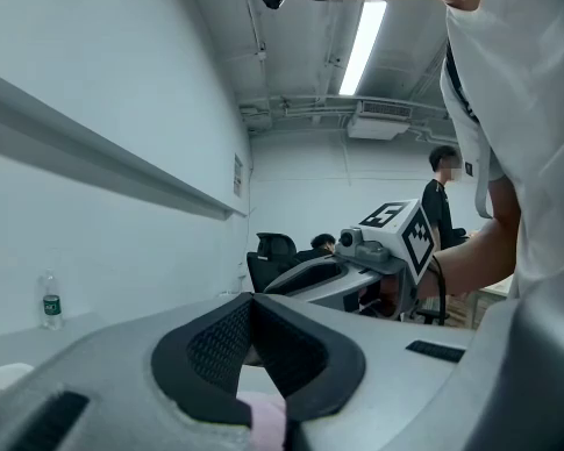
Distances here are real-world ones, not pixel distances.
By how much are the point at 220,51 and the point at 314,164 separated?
7.312ft

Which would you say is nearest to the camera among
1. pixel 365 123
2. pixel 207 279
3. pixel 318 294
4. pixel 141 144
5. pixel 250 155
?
pixel 318 294

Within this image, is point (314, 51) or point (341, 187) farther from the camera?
point (341, 187)

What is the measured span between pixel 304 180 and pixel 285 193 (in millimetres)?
394

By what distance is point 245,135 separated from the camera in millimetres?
2708

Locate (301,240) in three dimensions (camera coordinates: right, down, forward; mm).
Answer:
(325, 239, 2916)

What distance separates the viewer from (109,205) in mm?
582

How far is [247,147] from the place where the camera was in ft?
9.177

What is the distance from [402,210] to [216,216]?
77.89 inches

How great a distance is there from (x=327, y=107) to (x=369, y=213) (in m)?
1.886

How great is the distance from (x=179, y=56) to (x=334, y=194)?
2788 mm

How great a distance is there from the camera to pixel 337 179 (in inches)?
118.29

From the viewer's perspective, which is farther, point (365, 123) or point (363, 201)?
point (363, 201)

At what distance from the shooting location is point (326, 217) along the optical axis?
295.3cm

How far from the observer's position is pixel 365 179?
9.895ft

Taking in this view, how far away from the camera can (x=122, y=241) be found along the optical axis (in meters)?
0.674

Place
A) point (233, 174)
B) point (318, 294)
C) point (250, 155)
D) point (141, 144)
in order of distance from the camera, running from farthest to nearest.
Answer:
point (250, 155) > point (233, 174) > point (141, 144) > point (318, 294)

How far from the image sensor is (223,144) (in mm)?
1705

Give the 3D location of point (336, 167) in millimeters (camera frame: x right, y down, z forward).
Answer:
(984, -997, 3018)

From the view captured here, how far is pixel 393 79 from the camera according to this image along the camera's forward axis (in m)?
1.972

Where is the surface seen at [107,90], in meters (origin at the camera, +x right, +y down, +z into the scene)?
(-0.642, -0.516, 0.351)

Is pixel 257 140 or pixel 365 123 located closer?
pixel 365 123

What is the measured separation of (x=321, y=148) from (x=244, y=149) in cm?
139.4
